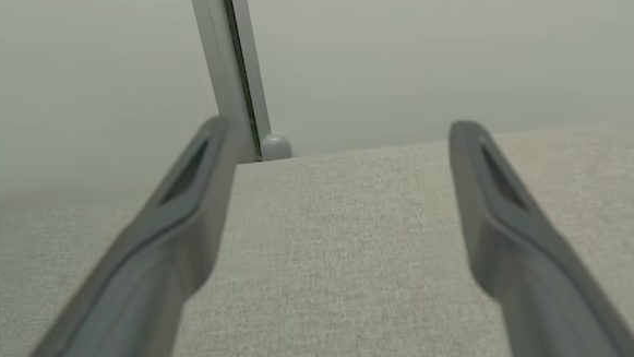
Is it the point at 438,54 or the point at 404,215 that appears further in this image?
the point at 438,54

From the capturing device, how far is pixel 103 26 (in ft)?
2.127

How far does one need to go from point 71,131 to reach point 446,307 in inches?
24.24

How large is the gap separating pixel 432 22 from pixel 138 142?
0.417 metres

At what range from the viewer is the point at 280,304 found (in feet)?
0.928

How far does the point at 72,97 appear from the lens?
70.0 centimetres

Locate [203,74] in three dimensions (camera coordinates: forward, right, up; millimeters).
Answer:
(676, -144, 132)

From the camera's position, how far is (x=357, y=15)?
0.627 m

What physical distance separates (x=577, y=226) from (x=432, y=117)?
0.405 m

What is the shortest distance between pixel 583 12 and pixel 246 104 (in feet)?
1.441

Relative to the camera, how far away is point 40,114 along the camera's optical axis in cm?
71.6

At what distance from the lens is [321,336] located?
0.261 meters

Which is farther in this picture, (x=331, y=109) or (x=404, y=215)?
(x=331, y=109)

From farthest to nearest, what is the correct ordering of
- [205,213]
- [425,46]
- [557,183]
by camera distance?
[425,46]
[557,183]
[205,213]

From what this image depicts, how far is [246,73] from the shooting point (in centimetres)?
67.6

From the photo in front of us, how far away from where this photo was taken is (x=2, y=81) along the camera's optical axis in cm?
69.3

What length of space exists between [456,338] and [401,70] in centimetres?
46.4

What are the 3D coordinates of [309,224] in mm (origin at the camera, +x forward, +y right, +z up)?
(341, -5, -28)

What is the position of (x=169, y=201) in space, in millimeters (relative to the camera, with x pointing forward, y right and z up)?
(87, -23, -3)

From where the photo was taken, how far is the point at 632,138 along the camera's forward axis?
392mm

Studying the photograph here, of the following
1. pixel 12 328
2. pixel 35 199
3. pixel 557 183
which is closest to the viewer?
pixel 12 328

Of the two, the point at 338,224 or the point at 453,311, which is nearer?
the point at 453,311

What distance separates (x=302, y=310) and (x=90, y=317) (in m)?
0.215
